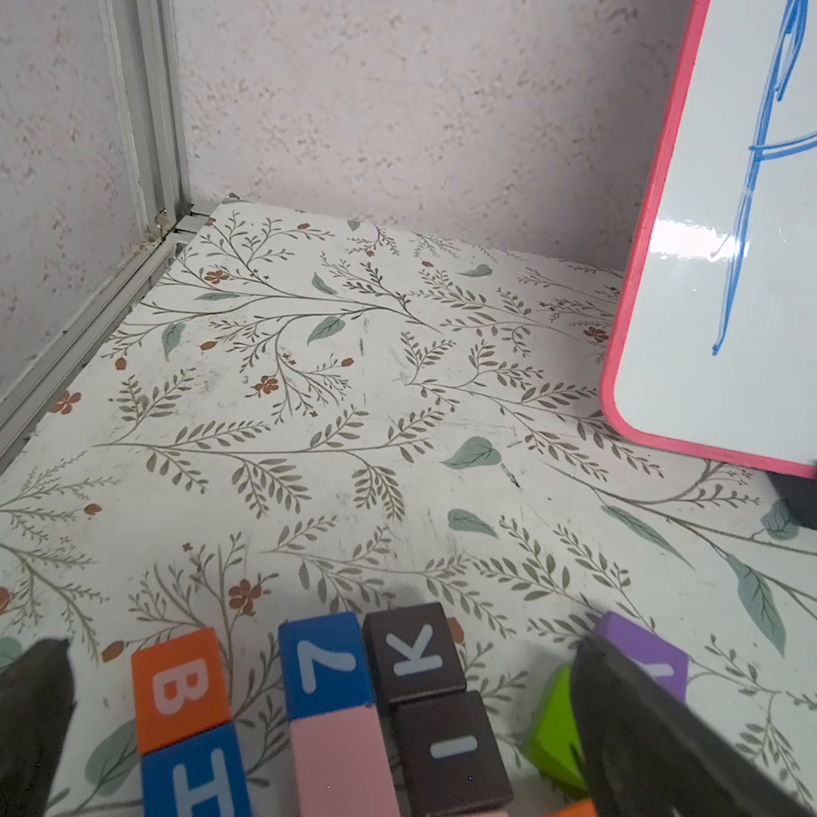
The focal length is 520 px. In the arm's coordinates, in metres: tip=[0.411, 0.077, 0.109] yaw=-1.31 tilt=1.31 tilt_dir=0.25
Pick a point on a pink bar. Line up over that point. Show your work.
Pink bar: pixel (343, 773)
Where the gripper would land: (324, 793)
Offset right in the picture ≈ 0.005 m
Offset up in the picture ≈ 0.005 m
Picture right, in the arm's axes = (cos(yaw), sin(yaw)) = (cos(-1.31), sin(-1.31)) = (0.258, -0.966)
Picture up, in the arm's axes = (-sin(yaw), cos(yaw)) = (0.966, 0.258)
Move = offset right * picture right + offset up * picture up = 0.005 * (0.258, -0.966) + 0.005 * (0.966, 0.258) = (0.006, -0.004) m
Goal = tip + move = (0.411, 0.077) + (0.006, -0.004) = (0.417, 0.073) m
Distance to move = sqrt(0.006^2 + (-0.004)^2) = 0.007 m
Lined up before moving (within 0.02 m)? 0.007 < 0.02, so yes
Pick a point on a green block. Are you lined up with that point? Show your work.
Green block: pixel (551, 748)
Where the gripper would land: (324, 793)
Offset right in the picture ≈ 0.074 m
Offset up in the picture ≈ 0.012 m
Picture right, in the arm's axes = (cos(yaw), sin(yaw)) = (cos(-1.31), sin(-1.31)) = (0.258, -0.966)
Picture up, in the arm's axes = (-sin(yaw), cos(yaw)) = (0.966, 0.258)
Move = offset right * picture right + offset up * picture up = 0.074 * (0.258, -0.966) + 0.012 * (0.966, 0.258) = (0.031, -0.068) m
Goal = tip + move = (0.411, 0.077) + (0.031, -0.068) = (0.442, 0.009) m
Distance to move = sqrt(0.031^2 + (-0.068)^2) = 0.075 m
Lined up (within 0.02 m)? 0.075 >= 0.02, so no
